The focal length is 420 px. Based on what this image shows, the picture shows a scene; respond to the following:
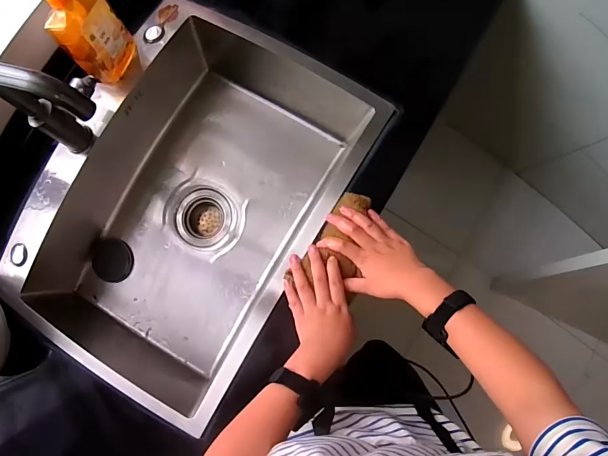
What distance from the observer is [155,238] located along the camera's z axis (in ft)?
2.604

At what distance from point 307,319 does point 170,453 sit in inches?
11.89

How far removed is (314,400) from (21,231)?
548 millimetres

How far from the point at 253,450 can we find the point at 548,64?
101.3 cm

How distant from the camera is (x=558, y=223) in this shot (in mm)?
1352

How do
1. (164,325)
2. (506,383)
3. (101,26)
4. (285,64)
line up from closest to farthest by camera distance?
(506,383) → (101,26) → (285,64) → (164,325)

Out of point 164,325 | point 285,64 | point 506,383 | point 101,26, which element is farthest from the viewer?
point 164,325

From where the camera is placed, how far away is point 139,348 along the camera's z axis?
73.2 cm

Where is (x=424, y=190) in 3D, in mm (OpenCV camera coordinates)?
(429, -140, 1449)

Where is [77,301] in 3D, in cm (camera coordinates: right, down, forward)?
(-47.6, 14.0, 76.6)

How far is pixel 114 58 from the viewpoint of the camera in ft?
1.868

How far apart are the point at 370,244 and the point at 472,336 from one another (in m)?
0.195

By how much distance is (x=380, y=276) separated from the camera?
53.8 cm

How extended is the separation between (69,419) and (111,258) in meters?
0.325

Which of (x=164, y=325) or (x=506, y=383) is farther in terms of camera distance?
(x=164, y=325)

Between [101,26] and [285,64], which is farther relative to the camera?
[285,64]

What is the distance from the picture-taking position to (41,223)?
0.588m

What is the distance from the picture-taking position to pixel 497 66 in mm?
945

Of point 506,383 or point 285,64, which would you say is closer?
point 506,383

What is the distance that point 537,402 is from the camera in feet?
1.098

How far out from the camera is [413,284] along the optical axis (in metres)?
0.511

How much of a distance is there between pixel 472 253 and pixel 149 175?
1.129m

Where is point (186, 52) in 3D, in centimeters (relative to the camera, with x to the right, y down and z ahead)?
(-21.8, -32.6, 69.6)
